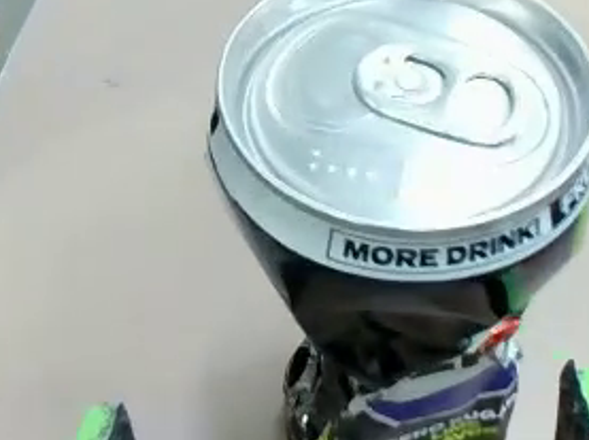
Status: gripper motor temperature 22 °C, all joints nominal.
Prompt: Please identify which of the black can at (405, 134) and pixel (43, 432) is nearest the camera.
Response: the black can at (405, 134)

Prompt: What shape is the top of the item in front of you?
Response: The top is round.

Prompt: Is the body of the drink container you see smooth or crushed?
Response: Its body is crushed.

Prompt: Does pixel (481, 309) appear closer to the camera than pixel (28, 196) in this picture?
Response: yes

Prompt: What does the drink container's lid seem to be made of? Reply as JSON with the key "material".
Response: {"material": "metal"}

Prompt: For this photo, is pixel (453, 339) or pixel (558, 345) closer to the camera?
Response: pixel (453, 339)

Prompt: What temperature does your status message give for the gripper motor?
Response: The gripper motor temperature is 22 °C.

